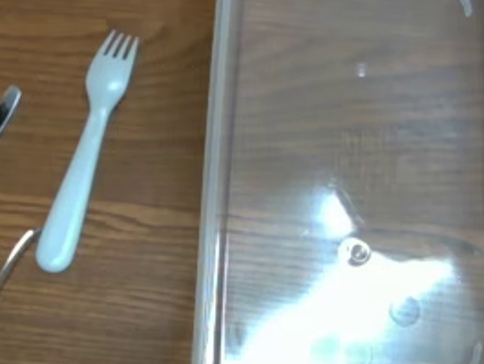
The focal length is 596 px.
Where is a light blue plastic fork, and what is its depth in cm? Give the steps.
Position in the image: (86, 149)
Edge pixels: (46, 271), (121, 34)
Apparent size = √((121 - 46)² + (271 - 34)²) = 249 px
Actual size ≈ 15.9 cm
Distance = focal length × actual size / apparent size = 596 × 15.9 / 249 = 38.1 cm
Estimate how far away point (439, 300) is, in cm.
35.0
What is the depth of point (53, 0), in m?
0.386
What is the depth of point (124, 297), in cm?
34.4
